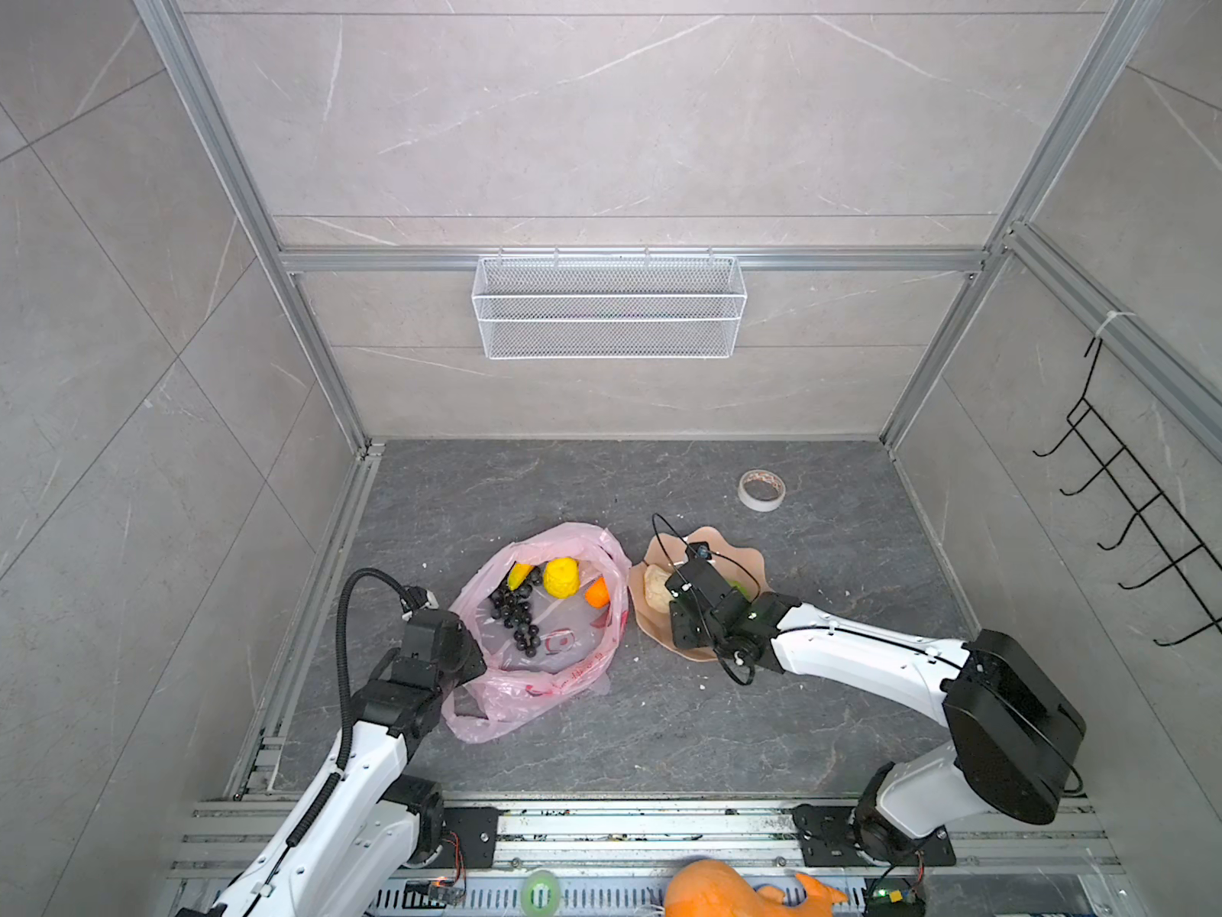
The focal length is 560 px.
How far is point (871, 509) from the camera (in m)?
1.12
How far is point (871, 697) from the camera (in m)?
0.88
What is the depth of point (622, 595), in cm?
86.3
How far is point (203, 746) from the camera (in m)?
0.78
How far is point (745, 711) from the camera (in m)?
0.87
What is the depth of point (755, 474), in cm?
115.0
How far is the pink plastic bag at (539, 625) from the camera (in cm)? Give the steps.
Real size: about 29.9 cm
Edges: (531, 721), (547, 529)
Size in the image = sqrt((547 - 531)^2 + (721 - 529)^2) = 193 px
Distance = focal length * real size / size in the image = 560 * 29.9 / 193 = 86.8 cm
